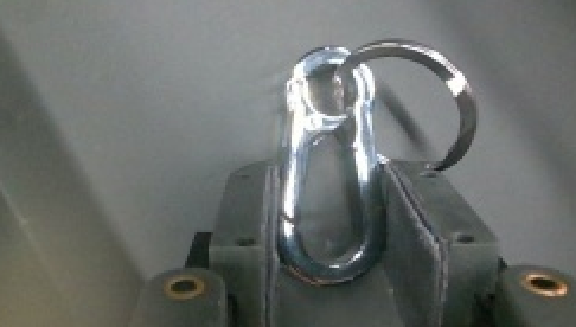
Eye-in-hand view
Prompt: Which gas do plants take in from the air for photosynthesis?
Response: Carbon dioxide

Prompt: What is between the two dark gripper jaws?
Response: A silver carabiner

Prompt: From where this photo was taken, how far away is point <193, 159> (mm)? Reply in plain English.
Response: The picture puts point <193, 159> at a depth of 113 millimeters.

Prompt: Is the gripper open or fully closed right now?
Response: The gripper is partly open, with a gap between its jaws.

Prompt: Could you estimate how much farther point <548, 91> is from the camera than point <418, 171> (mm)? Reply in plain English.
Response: The distance from the camera to point <548, 91> exceeds that to point <418, 171> by 25 millimeters.

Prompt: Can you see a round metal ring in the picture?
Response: Yes, there is a round metal ring.

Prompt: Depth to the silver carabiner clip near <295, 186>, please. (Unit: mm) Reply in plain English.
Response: The distance from the camera to the silver carabiner clip near <295, 186> is 93 millimeters.

